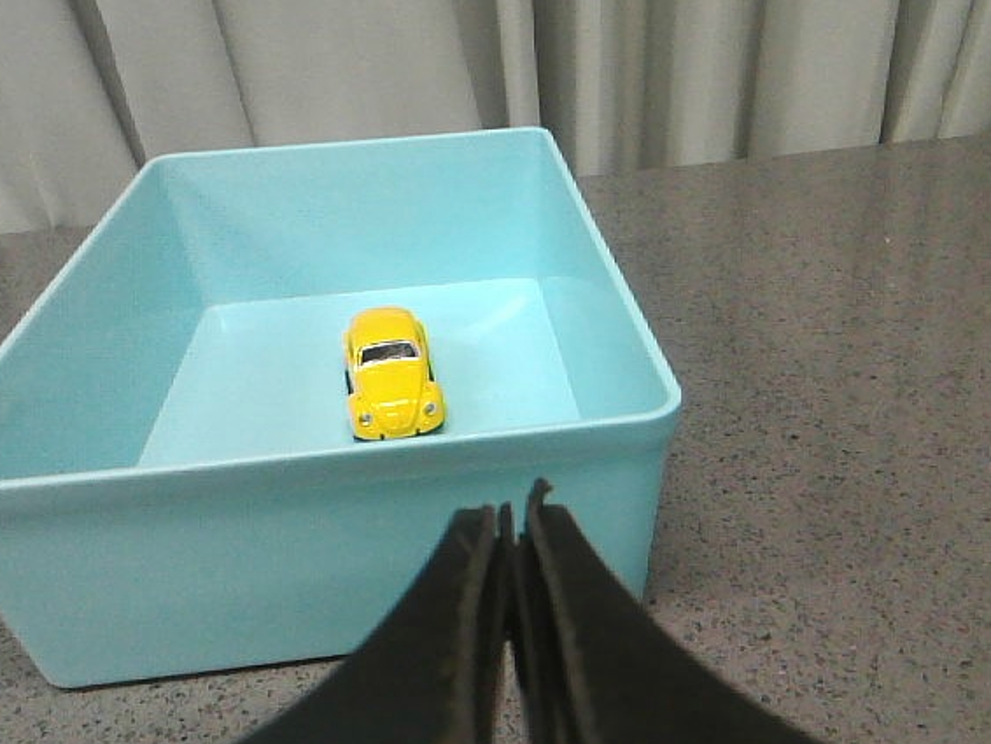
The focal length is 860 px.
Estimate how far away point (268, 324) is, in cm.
54.1
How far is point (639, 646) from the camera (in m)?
0.081
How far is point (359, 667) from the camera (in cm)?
7.7
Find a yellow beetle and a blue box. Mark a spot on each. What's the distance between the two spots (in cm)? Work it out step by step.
Yellow beetle: at (394, 401), depth ≈ 41.7 cm
Blue box: at (168, 506), depth ≈ 26.3 cm
Gap in the image plane ≈ 5.4 cm
Depth gap = 41.7 − 26.3 = 15.4 cm
Straight-line distance = √(gap in the image plane² + depth gap²) = √(5.4² + 15.4²) = 16.3 cm
